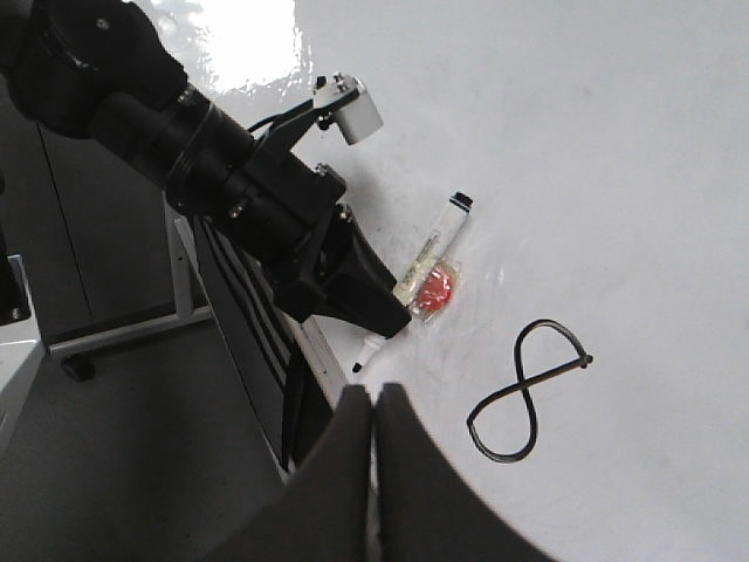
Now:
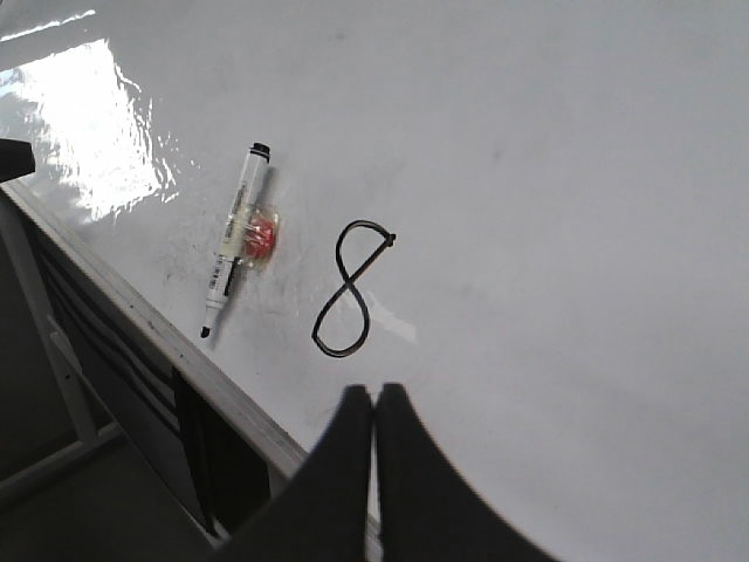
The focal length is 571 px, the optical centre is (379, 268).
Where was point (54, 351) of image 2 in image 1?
[174, 234]
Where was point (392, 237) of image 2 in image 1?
[588, 358]
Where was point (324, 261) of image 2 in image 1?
[500, 346]
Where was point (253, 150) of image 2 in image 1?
[453, 199]
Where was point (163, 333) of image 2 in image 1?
[310, 338]
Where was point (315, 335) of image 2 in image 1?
[470, 422]
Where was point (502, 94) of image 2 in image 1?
out of view
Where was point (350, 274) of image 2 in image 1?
[527, 376]
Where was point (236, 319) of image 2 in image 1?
[389, 362]
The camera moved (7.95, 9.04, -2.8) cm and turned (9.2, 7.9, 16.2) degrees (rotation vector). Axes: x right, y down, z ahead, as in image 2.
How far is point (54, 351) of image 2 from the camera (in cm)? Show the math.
Match in image 1: (174, 234)
Lens distortion: small
With the camera's turn undone = (174, 234) rotated by (-9.2, -7.9, -16.2) degrees = (90, 400)
Parallax in y = 400 - 351 = 49 px
Pixels from centre = 400 - 268 = 132 px
Depth = (focal length · move down - pixels from centre · move ahead) / parallax = (571 · 9.04 - 132 · (-2.8)) / 49 = (5161.84 - (-369.6)) / 49 = 5531.44 / 49 = 112.9 cm
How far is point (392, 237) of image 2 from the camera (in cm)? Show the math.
Match in image 1: (588, 358)
Lens distortion: small
With the camera's turn undone = (588, 358) rotated by (-9.2, -7.9, -16.2) degrees = (537, 397)
Parallax in y = 397 - 237 = 160 px
Pixels from centre = 397 - 268 = 129 px
Depth = (focal length · move down - pixels from centre · move ahead) / parallax = (571 · 9.04 - 129 · (-2.8)) / 160 = (5161.84 - (-361.2)) / 160 = 5523.04 / 160 = 34.5 cm
